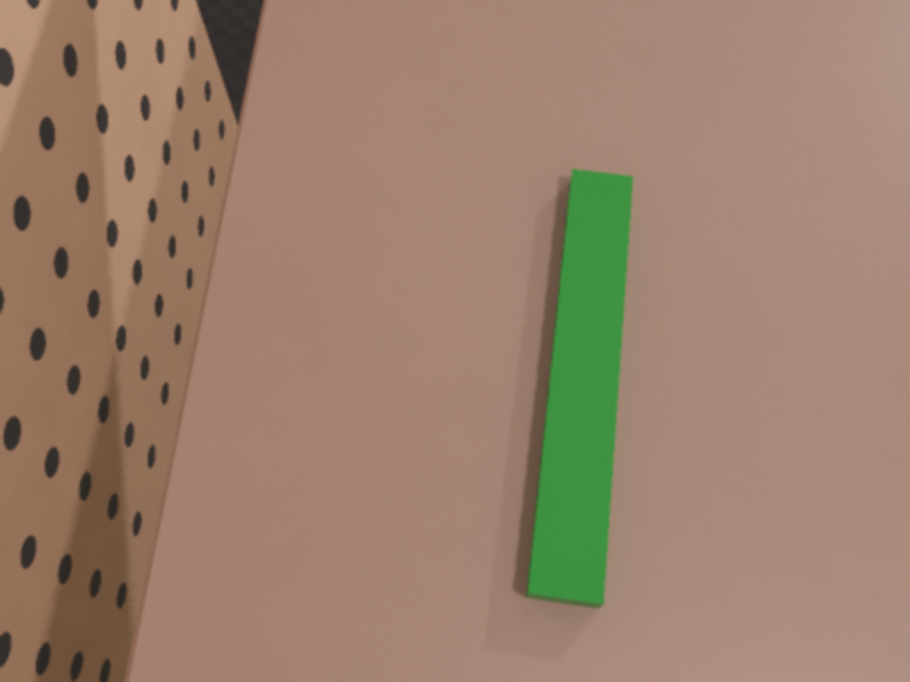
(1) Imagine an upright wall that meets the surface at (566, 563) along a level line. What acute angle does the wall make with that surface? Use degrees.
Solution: 90
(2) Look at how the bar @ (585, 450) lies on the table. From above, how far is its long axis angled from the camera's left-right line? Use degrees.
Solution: 82
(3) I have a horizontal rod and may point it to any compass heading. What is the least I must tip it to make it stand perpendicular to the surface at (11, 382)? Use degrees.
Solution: 0
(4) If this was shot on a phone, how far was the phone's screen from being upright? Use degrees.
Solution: 65
